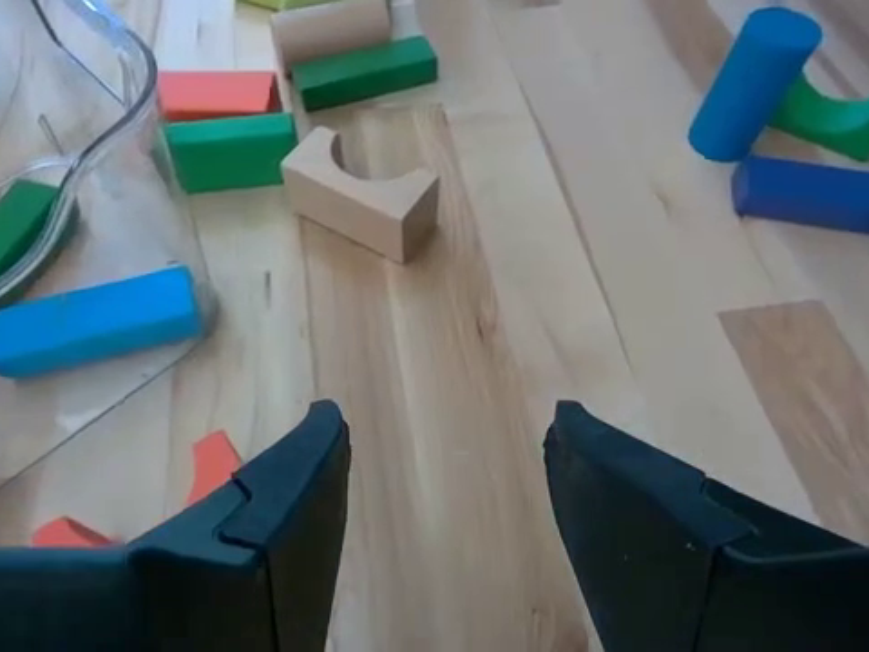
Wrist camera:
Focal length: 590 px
<question>From the camera's view, the tan wooden arch block at 379,210 is on which side of the blue cylinder at 777,42: right or left?
a. right b. left</question>
<answer>b</answer>
<question>Sweeping the blue cylinder at 777,42 away from the tan wooden arch block at 379,210 means moving it which way in the image, right or left?
a. right b. left</question>
<answer>a</answer>
